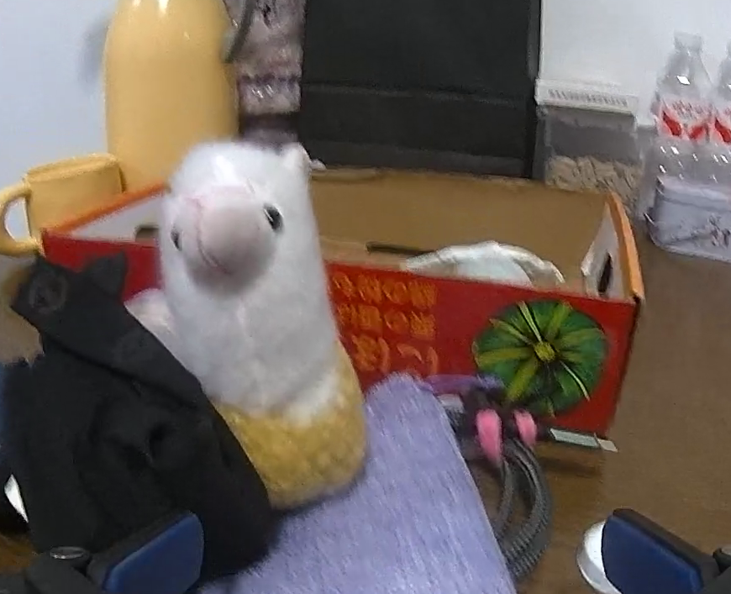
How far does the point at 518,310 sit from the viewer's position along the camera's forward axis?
262 mm

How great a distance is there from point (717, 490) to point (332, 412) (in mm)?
176

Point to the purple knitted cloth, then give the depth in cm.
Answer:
(356, 548), 18.8 cm

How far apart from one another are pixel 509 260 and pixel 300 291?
18.5 centimetres

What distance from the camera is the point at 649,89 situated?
0.64m

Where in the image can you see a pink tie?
(490, 435)

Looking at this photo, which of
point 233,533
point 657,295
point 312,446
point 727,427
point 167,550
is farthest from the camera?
point 657,295

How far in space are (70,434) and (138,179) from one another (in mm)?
465

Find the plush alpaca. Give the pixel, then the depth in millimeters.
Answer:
[260,304], 169 millimeters

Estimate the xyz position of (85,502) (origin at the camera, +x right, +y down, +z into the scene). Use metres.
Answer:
(-0.076, 0.053, 0.150)

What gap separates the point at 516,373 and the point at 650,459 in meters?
0.07

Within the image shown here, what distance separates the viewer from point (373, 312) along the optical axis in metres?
0.28

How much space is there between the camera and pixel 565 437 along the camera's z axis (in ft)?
0.76

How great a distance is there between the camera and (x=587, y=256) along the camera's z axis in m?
0.46

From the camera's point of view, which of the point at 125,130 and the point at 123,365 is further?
the point at 125,130

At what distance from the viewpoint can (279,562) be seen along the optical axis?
185 millimetres

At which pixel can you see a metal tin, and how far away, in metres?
(701, 220), 0.544 metres

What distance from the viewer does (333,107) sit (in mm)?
674

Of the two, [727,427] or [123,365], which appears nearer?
[123,365]

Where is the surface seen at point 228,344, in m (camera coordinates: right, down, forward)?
(-0.038, 0.013, 0.171)

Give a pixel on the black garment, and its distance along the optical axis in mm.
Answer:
(129, 438), 160 mm

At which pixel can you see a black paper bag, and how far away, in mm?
[419,44], 615 mm

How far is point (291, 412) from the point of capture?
0.18m
